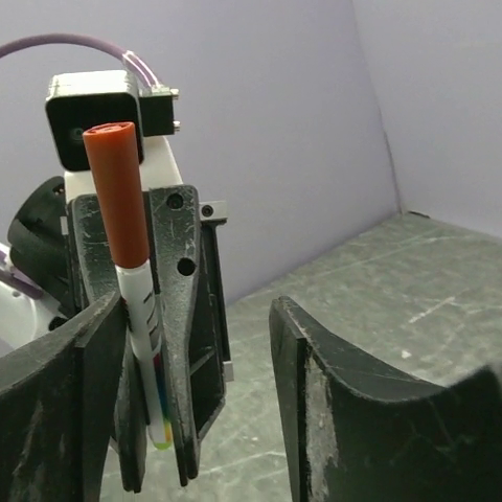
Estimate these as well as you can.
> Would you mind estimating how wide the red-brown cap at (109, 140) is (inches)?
0.4
